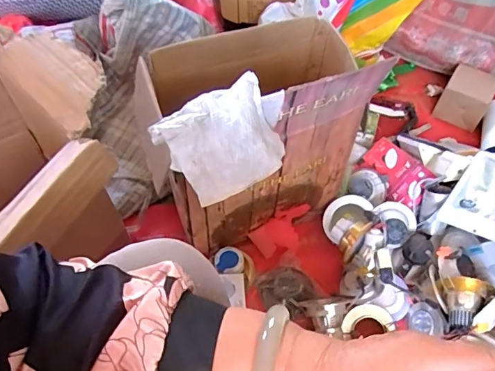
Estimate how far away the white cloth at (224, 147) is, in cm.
51.2
